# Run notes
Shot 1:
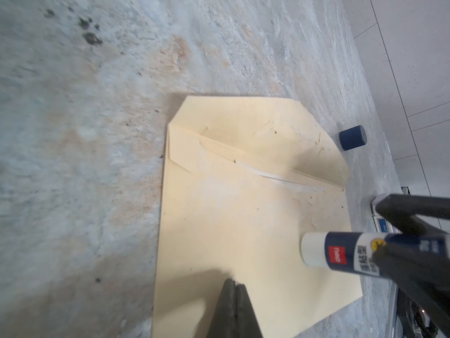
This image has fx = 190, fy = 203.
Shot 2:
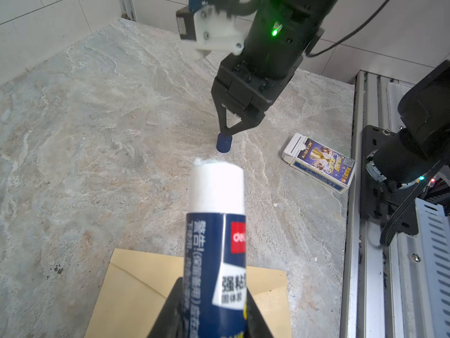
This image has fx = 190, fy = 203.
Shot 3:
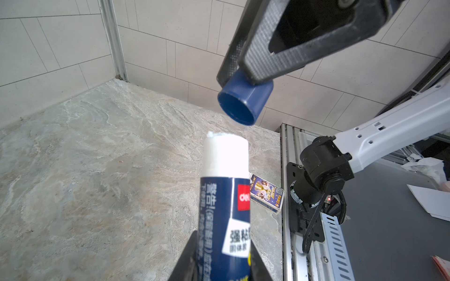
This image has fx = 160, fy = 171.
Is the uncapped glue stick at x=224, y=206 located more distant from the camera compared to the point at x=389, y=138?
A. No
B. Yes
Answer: A. No
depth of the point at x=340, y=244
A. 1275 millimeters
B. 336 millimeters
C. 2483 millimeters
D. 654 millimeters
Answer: B. 336 millimeters
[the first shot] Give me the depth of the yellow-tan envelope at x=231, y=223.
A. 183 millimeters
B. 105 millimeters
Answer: B. 105 millimeters
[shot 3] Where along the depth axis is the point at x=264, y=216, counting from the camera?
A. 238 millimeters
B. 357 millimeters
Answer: B. 357 millimeters
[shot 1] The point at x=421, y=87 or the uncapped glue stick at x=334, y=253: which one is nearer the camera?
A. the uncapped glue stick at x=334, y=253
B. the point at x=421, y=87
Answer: A. the uncapped glue stick at x=334, y=253
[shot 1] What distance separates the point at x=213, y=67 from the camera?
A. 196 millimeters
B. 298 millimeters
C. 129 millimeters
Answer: C. 129 millimeters
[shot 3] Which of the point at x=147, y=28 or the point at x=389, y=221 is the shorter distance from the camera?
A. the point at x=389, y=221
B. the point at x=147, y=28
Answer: A. the point at x=389, y=221
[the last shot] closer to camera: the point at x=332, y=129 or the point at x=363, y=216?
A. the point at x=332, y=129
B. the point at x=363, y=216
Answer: B. the point at x=363, y=216
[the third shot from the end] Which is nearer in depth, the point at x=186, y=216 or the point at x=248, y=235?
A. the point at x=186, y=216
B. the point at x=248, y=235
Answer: A. the point at x=186, y=216
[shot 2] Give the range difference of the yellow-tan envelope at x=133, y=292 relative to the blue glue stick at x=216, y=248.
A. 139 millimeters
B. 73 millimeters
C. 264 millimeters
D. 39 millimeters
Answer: A. 139 millimeters
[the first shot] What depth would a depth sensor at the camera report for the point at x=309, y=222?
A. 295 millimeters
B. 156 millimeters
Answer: B. 156 millimeters
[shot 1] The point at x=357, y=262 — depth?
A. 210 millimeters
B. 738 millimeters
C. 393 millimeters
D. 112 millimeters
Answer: D. 112 millimeters
